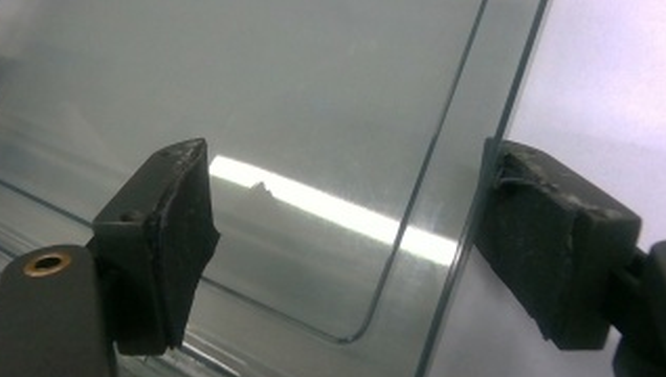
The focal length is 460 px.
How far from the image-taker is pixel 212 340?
4.46 inches

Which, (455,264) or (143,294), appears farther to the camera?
(455,264)

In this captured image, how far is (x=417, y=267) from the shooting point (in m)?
0.107

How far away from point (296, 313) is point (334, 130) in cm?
5.1

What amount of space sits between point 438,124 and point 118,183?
102 mm

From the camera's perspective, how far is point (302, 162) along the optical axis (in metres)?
0.129

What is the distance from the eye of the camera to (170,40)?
159 mm

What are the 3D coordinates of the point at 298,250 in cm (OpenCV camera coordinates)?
(-0.9, 1.7, 12.2)

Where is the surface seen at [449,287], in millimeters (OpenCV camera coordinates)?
(27, 23, 108)

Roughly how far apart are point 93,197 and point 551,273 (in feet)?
0.446

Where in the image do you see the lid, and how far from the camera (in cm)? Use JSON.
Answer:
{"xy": [269, 68], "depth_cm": 14.2}

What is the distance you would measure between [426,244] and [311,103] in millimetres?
55

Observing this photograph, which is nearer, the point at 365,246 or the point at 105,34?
the point at 365,246

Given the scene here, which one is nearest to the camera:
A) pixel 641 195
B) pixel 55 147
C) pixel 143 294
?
pixel 143 294

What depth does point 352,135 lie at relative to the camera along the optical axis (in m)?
0.127

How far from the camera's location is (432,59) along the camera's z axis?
126 mm

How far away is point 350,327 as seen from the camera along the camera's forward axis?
103 mm

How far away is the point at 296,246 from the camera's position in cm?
12.2
